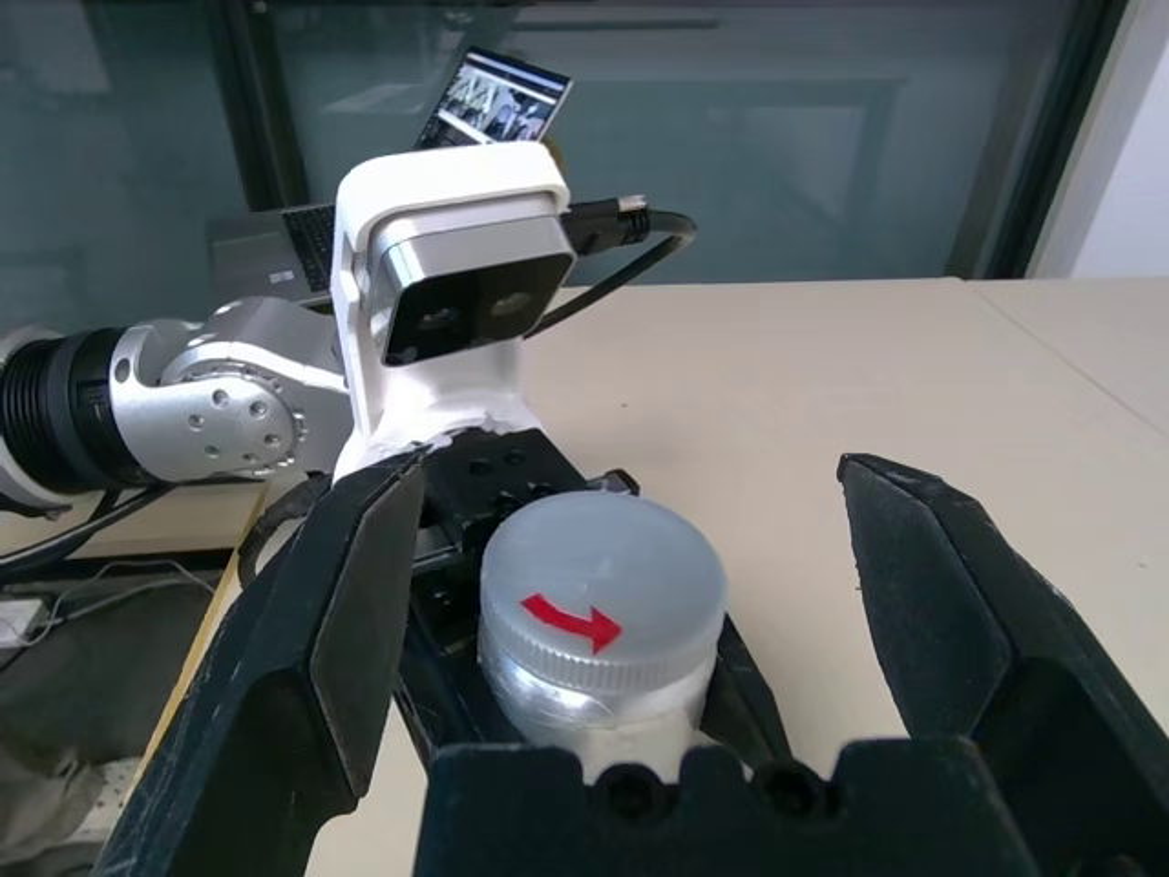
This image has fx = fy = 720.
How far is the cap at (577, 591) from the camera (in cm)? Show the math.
Real size ~ 4.4 cm
Edges: (481, 591), (724, 591)
Size in the image = 724 - 481 = 243 px
Depth = focal length * real size / size in the image = 720 * 4.4 / 243 = 13.0 cm
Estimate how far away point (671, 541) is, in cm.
13.8
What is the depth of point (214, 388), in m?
0.221
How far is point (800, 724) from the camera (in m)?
0.321
